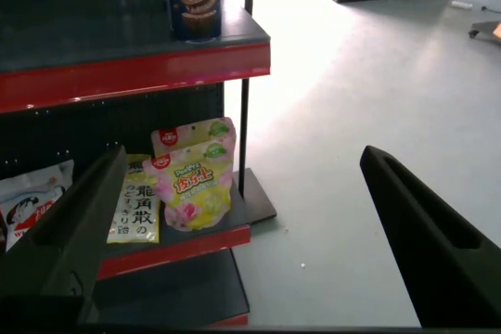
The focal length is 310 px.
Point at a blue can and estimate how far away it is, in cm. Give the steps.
Location: (196, 14)
Opposite edges: (171, 20), (221, 20)
Apparent span = 221 - 171 = 50 px
Actual span ≈ 6.0 cm
Depth = focal length · actual span / apparent span = 310 · 6.0 / 50 = 37.2 cm
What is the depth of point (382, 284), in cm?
118.2
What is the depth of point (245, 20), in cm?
41.9
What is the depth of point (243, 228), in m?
0.699
